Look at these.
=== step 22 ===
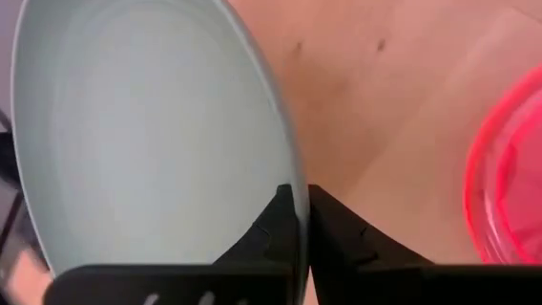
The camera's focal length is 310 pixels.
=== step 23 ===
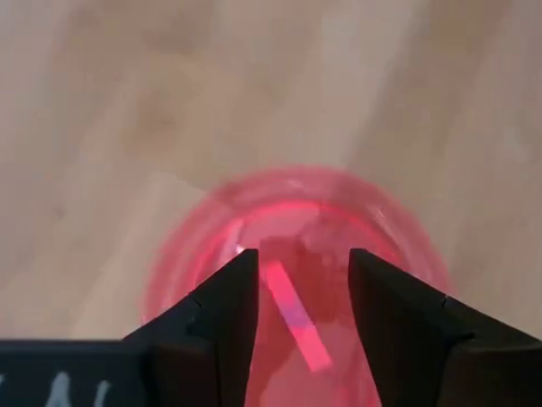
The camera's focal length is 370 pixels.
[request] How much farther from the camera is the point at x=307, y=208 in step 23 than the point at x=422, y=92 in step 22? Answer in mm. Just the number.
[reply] 27
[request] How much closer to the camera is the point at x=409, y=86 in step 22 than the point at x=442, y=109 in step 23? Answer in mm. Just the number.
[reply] 33
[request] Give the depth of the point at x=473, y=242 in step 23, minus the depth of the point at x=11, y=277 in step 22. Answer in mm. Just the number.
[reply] -171
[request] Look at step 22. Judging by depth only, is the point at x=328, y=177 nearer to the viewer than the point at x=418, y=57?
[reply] No.
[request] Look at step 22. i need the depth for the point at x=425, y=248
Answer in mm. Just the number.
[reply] 185
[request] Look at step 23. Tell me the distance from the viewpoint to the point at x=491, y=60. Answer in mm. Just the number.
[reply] 217
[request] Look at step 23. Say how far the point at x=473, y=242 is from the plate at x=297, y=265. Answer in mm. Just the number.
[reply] 99
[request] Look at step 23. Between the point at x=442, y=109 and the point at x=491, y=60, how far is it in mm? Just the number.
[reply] 44
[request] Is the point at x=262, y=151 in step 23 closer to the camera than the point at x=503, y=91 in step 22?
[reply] No.
